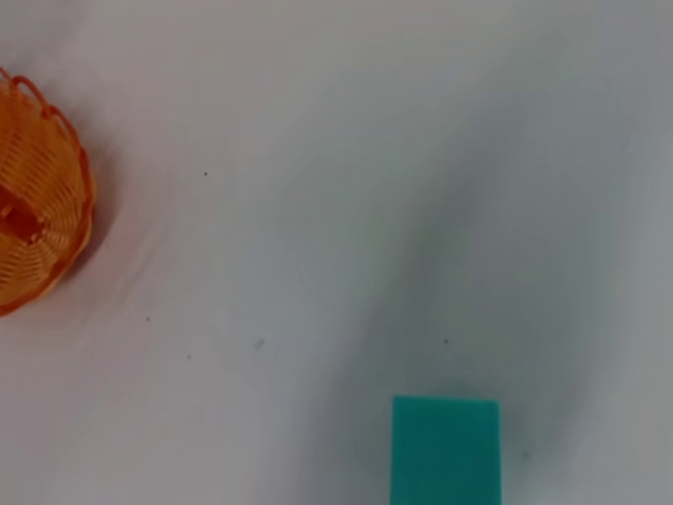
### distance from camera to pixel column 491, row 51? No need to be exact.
0.33 m

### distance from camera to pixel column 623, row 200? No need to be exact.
0.31 m

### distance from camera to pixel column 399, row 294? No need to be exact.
0.32 m

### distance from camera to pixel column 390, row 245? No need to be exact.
0.32 m

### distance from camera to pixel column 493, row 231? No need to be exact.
0.31 m

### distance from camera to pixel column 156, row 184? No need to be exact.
0.33 m

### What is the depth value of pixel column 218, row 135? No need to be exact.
0.33 m

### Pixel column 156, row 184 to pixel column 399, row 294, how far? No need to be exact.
0.13 m

